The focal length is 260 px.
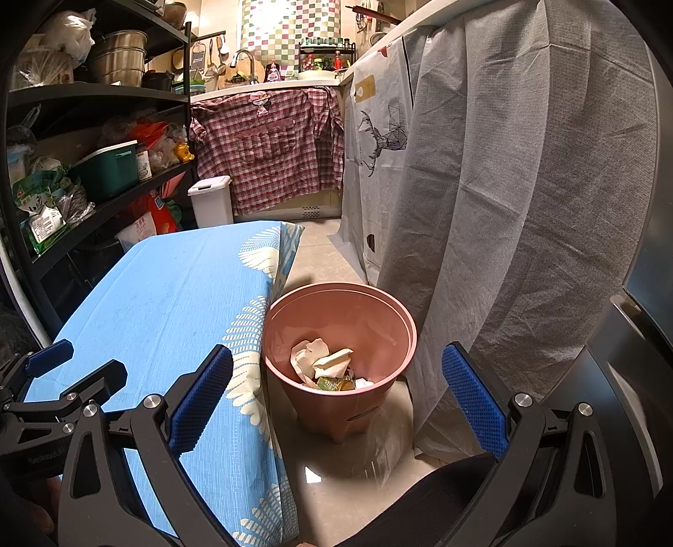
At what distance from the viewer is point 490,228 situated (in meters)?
0.28

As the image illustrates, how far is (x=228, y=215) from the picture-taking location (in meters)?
1.22

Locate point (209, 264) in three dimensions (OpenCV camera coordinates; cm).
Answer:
(-26.6, -1.9, 49.8)

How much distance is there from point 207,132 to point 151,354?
124.5 cm

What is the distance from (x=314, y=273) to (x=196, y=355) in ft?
2.52

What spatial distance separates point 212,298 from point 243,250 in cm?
17.3

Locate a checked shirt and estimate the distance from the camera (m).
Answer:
[269,147], 1.209 m

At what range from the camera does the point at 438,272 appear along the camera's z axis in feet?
1.46

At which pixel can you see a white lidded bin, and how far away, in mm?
(209, 202), 1101 mm

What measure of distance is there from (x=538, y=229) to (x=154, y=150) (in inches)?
50.49

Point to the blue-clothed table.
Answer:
(167, 303)

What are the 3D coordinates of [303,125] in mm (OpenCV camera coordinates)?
(-171, -766, 1175)

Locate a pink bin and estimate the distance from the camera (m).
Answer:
[361, 319], 0.512 m

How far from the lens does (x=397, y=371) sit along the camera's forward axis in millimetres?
319

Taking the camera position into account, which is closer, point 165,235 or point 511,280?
point 511,280

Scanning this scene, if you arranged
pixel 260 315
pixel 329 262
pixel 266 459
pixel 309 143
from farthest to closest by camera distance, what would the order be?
pixel 309 143
pixel 329 262
pixel 260 315
pixel 266 459

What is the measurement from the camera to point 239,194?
1.29 metres

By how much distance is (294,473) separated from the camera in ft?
1.35

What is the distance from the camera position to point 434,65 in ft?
0.98

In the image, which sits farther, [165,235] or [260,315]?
[165,235]

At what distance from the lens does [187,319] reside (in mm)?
357
